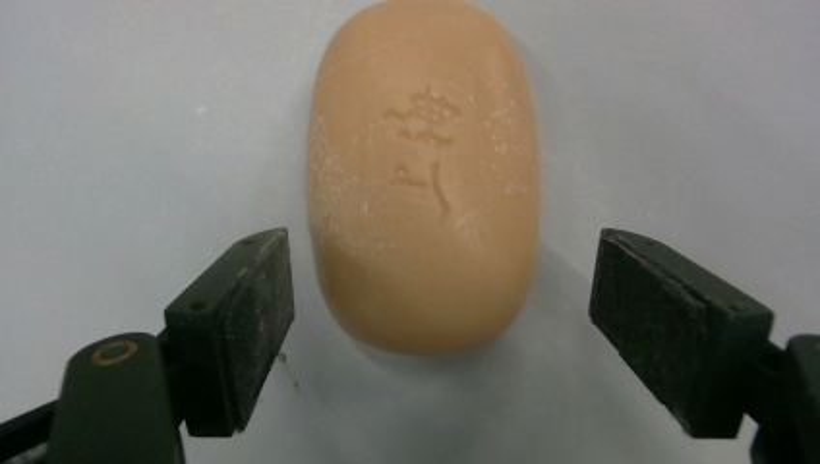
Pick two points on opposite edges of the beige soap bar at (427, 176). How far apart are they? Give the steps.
True size ≈ 5.5 cm
Edge pixels: (308, 176), (538, 176)
Size in the image = 538 − 308 = 230 px
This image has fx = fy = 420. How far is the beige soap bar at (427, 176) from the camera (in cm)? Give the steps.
Depth = focal length × true size / size in the image = 420 × 5.5 / 230 = 10.0 cm
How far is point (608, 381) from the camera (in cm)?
11.4
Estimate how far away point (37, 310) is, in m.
0.121
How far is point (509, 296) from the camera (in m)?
0.097
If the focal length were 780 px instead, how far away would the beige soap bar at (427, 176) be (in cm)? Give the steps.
Depth = focal length × true size / size in the image = 780 × 5.5 / 230 = 18.7 cm
